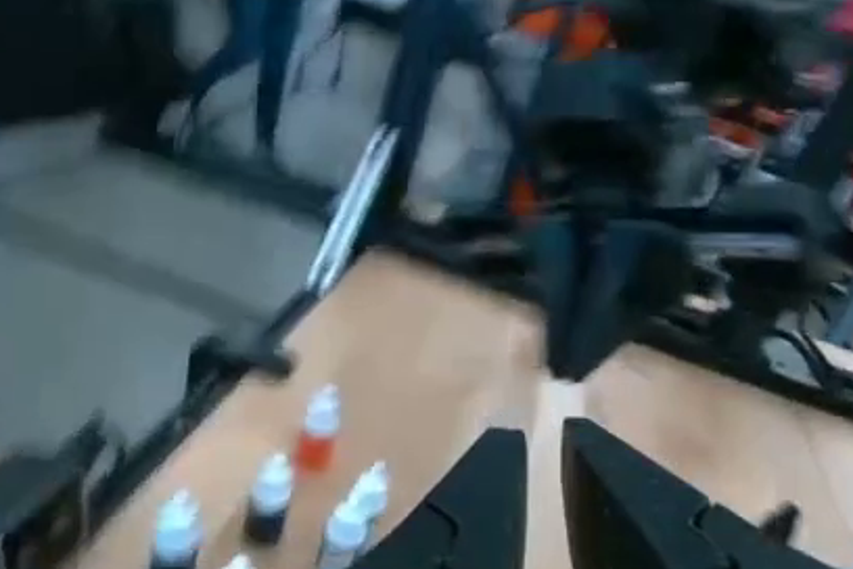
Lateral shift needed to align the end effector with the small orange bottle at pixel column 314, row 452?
left 9.8 cm
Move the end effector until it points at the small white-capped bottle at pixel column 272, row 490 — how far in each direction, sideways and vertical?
left 10.3 cm; down 11.9 cm
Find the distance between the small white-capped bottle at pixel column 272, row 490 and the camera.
30.4 cm
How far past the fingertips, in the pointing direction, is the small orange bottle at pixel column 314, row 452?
22.0 cm
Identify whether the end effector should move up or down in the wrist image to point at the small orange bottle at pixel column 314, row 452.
down
